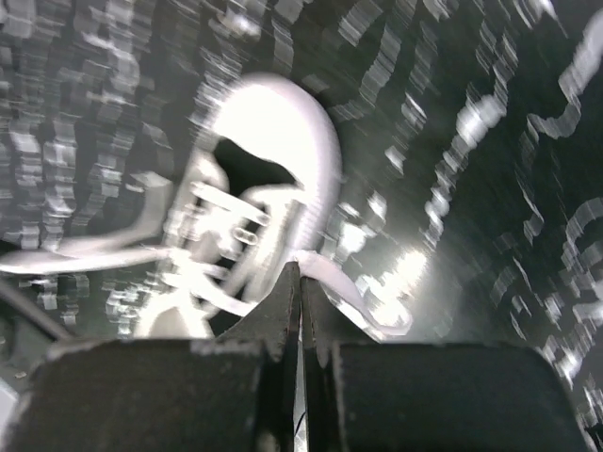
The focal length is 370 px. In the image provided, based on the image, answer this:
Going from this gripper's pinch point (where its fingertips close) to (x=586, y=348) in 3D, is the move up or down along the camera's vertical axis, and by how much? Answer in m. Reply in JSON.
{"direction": "down", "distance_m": 0.054}

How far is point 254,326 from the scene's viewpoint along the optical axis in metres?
0.086

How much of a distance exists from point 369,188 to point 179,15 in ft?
0.680

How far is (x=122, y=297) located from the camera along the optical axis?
0.380 meters

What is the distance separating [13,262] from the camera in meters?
0.168

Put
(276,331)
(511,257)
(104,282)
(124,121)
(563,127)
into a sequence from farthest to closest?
1. (104,282)
2. (124,121)
3. (511,257)
4. (563,127)
5. (276,331)

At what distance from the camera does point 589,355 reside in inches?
8.82

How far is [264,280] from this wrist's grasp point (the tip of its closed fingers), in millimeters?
105

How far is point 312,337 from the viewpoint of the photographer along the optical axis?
0.266ft

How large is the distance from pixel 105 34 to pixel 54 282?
0.277 m

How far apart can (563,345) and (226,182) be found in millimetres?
240

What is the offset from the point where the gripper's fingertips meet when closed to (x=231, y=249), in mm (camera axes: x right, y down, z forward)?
(-47, -7, 95)

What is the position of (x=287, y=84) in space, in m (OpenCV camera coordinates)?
(-0.012, -0.097, 0.244)

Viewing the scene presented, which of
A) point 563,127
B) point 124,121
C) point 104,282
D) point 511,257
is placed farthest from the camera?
point 104,282

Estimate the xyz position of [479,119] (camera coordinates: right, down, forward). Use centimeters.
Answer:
(10.6, -6.8, 22.4)

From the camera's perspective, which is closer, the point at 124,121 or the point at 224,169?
the point at 224,169

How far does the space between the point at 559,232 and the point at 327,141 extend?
15.1 cm

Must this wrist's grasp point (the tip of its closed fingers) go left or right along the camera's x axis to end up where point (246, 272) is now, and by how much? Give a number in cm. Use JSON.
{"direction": "left", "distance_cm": 3.7}

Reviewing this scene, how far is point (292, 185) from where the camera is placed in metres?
0.240

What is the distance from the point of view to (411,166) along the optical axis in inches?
9.64

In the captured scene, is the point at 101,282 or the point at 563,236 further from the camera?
the point at 101,282

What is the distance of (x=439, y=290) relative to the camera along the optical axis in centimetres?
25.2

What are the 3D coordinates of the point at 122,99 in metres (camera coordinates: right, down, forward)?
(-0.166, -0.118, 0.331)

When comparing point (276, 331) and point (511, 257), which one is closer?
point (276, 331)

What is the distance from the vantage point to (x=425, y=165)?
0.241 m

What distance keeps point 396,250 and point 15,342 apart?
0.504 m

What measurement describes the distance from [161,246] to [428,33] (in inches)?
10.96
